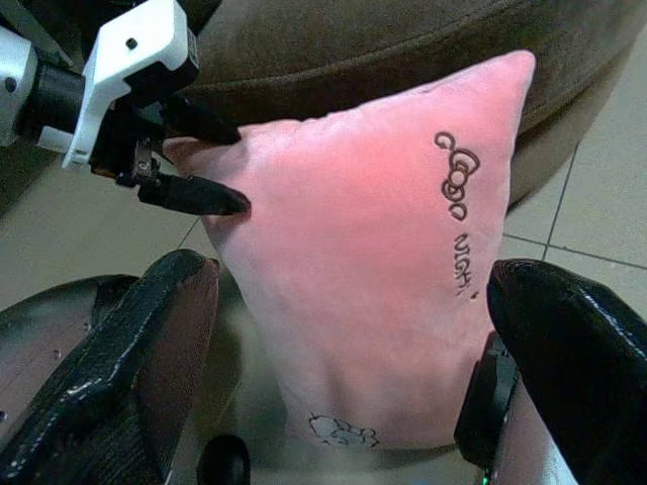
For point 567,109 and the pillow seen at 384,273, whose distance to the camera is larger? point 567,109
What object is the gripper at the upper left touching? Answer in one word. Pillow
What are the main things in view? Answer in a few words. Pink pillow, robot grippers, brown upholstered furniture, tiled floor
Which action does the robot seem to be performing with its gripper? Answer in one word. Grasping
